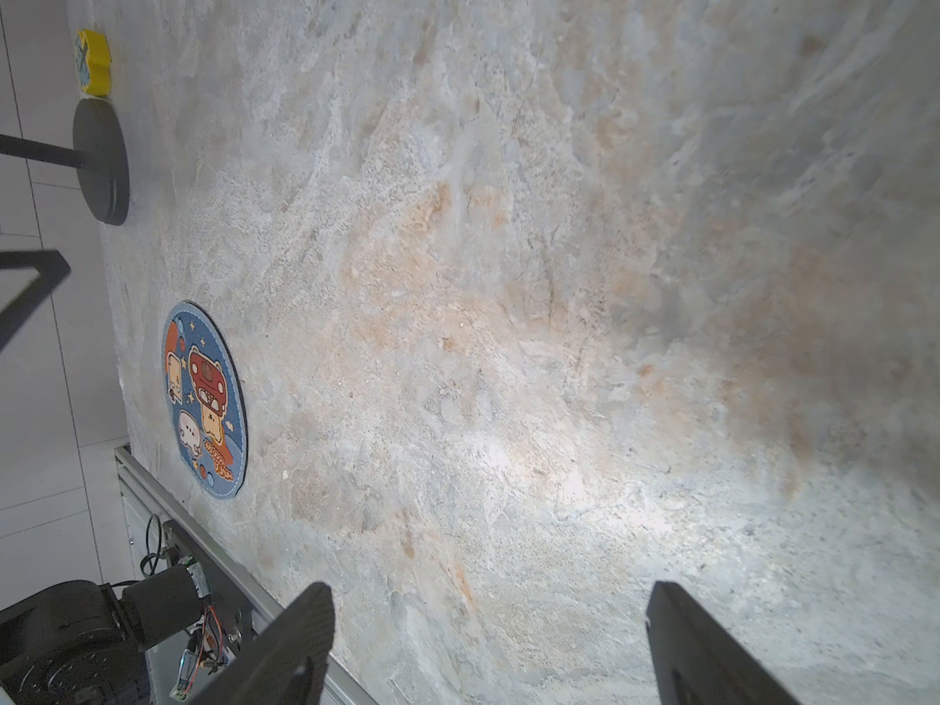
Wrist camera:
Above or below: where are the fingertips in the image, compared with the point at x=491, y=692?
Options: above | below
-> above
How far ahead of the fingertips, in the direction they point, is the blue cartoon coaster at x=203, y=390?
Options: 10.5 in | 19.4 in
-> 10.5 in
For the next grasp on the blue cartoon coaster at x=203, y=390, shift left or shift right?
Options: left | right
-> left
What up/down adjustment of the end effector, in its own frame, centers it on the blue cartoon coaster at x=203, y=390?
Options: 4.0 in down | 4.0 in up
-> 4.0 in down
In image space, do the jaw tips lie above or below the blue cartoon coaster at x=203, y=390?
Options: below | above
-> below
